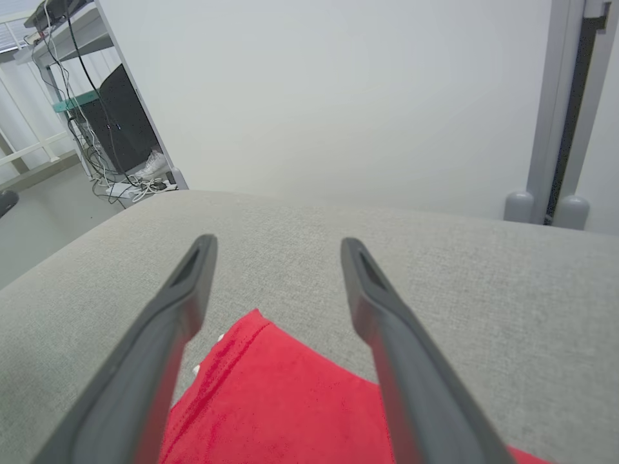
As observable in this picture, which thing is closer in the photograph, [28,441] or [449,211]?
[28,441]

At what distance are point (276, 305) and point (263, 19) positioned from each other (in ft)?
1.920

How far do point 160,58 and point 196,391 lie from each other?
2.977 feet

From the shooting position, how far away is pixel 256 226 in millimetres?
382

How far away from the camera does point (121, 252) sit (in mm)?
395

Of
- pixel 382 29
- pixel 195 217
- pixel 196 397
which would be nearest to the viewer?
pixel 196 397

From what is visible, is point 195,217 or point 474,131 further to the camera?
point 474,131

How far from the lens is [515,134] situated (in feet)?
1.632

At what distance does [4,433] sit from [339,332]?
0.260 m

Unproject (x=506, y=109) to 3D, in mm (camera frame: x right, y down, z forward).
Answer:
(292, -182, 485)

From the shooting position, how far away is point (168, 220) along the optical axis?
45.1cm

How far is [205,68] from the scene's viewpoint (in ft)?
2.437

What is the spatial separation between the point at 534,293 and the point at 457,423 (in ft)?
0.706

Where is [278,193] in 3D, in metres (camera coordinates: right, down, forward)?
(-0.086, -0.108, 0.867)

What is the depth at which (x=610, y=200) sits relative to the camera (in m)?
0.483

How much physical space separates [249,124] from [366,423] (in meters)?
0.742

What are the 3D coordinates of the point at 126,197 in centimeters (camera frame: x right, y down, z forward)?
(-85.5, -16.3, 139.5)

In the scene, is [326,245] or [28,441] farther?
[326,245]

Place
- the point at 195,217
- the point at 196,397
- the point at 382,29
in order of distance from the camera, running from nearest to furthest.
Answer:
the point at 196,397, the point at 195,217, the point at 382,29

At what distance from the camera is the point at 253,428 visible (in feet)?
0.494

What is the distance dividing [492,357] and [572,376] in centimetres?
3.8

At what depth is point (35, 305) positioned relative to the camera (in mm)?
329

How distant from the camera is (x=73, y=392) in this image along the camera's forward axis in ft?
0.733
